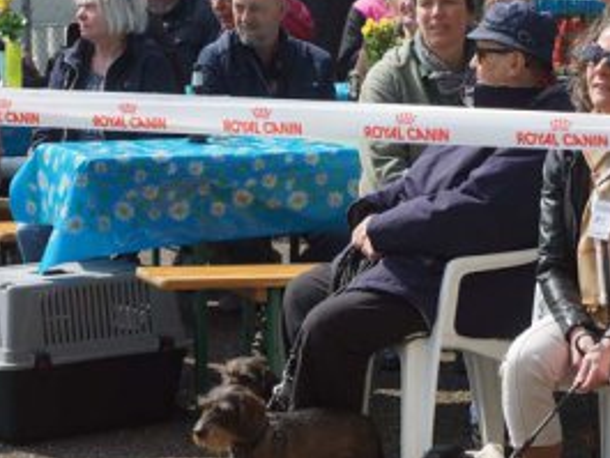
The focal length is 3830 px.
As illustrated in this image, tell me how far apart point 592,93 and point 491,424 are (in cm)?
175

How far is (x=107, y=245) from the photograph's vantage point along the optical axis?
12222 millimetres

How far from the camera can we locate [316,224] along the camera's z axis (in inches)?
506

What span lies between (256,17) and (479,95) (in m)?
3.62

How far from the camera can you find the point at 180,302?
45.3 ft

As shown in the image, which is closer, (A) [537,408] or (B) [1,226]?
(A) [537,408]

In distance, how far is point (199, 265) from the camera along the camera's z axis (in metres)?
13.0

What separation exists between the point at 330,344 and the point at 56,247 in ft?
5.63

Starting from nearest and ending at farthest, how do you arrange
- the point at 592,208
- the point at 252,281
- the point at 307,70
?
the point at 592,208, the point at 252,281, the point at 307,70

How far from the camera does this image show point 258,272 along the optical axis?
472 inches

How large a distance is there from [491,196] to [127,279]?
2062mm

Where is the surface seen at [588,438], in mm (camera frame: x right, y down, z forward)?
(870, 643, 11765)

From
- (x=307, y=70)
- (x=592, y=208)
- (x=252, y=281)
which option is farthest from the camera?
(x=307, y=70)

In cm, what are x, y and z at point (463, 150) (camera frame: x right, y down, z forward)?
(44, -22, 1073)

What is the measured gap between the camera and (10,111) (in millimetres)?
10760

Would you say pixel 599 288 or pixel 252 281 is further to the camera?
pixel 252 281

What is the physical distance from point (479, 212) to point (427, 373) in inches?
19.2

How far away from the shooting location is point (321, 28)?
66.1 ft

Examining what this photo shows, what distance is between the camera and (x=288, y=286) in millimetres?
11749

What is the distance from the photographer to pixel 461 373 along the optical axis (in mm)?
13437

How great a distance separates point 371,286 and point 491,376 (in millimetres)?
492

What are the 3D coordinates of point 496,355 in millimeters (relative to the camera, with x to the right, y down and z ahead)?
(530, 351, 10625)

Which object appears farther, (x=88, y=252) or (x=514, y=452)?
(x=88, y=252)
